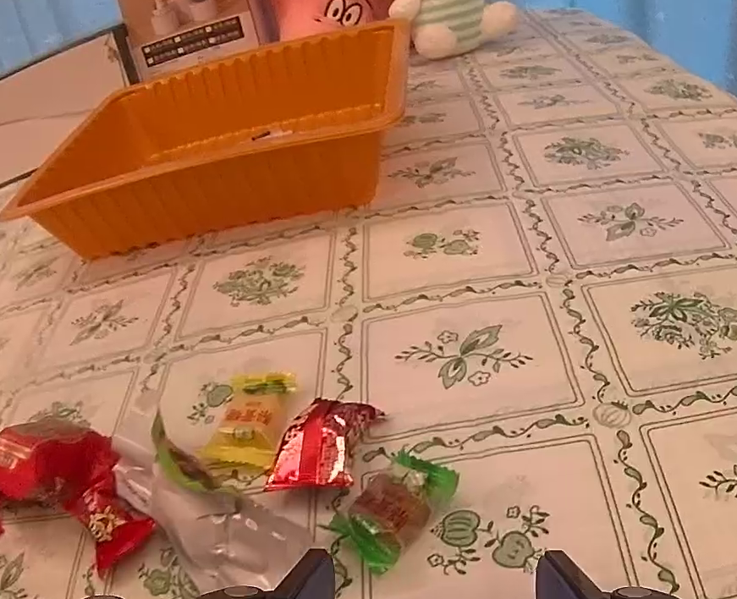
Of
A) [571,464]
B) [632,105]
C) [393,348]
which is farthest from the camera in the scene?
[632,105]

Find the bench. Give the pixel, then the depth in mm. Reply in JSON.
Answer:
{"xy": [691, 234], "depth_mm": 296}

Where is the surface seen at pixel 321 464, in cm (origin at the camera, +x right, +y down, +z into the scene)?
(-1.7, 5.7, 21.5)

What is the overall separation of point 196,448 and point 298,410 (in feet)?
0.152

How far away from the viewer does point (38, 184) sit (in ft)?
1.340

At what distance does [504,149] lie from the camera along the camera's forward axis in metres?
0.411

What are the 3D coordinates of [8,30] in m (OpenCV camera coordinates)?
(-0.664, -0.521, 0.954)

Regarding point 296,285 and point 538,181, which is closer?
point 296,285

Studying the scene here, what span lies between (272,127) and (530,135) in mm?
220

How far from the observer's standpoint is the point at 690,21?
0.753 metres

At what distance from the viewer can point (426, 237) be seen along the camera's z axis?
340 mm

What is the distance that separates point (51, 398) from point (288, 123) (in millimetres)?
308

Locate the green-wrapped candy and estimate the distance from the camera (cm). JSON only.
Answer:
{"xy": [391, 509], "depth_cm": 19.1}

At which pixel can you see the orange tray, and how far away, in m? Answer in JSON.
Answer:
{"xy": [234, 167], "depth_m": 0.355}

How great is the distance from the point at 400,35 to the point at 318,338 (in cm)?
27.0

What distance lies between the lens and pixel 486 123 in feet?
1.464

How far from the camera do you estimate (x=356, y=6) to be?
1.985 feet

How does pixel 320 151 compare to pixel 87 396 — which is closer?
pixel 87 396

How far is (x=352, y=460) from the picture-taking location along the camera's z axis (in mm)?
225

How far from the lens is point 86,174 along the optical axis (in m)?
0.463
